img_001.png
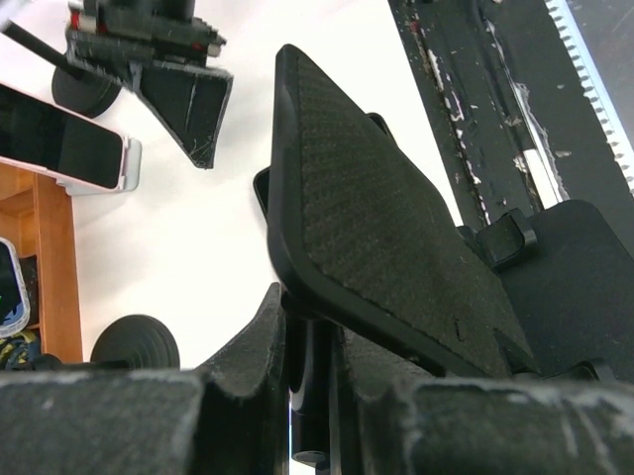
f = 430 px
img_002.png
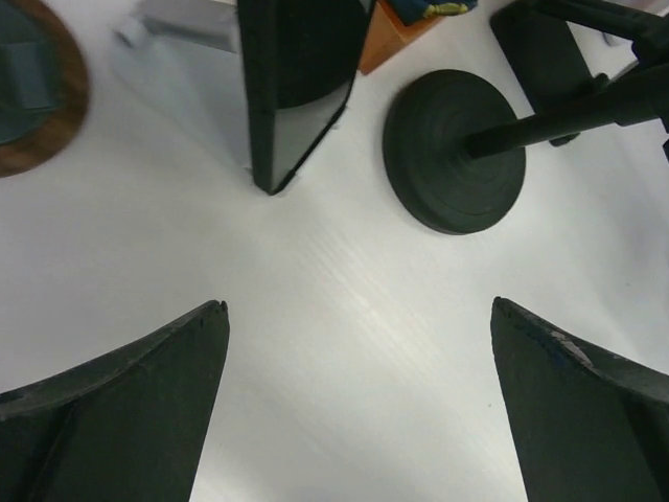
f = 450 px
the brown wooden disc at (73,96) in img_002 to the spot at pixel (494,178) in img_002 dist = 10 inches
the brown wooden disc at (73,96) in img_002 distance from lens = 9 inches
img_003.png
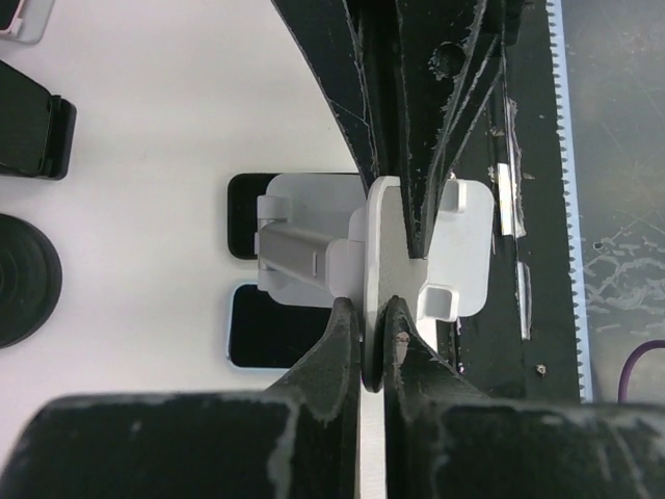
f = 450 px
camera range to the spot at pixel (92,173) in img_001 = 19 inches
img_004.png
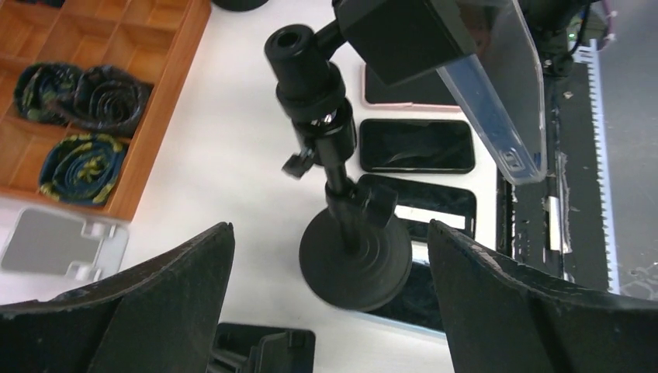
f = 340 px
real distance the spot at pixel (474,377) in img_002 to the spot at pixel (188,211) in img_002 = 8 inches
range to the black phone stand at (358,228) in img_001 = 3 inches
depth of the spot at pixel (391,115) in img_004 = 18 inches
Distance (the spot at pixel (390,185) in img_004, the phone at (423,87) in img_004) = 6 inches
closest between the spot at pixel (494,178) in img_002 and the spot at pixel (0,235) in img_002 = The spot at pixel (0,235) in img_002
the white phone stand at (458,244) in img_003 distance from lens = 8 inches
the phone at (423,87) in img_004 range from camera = 18 inches
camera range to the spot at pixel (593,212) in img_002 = 14 inches
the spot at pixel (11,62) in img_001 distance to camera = 25 inches
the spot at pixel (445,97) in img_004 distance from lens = 18 inches
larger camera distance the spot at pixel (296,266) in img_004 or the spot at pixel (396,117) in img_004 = The spot at pixel (396,117) in img_004
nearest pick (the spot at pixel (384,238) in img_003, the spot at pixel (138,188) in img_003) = The spot at pixel (384,238) in img_003
